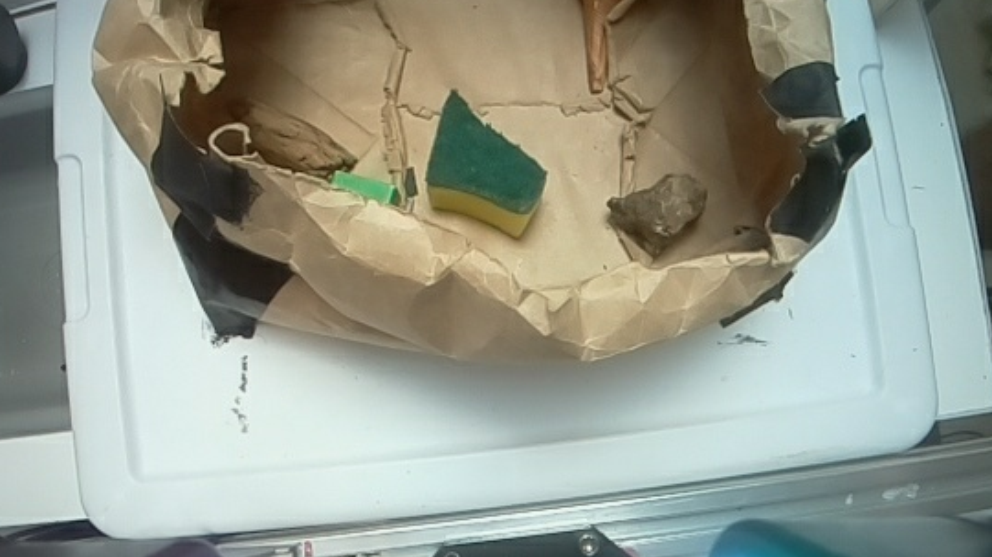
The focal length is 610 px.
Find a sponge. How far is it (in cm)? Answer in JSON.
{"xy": [479, 176], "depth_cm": 25.7}
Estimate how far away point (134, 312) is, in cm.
28.2
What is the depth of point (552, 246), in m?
0.28
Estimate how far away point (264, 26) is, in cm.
28.4
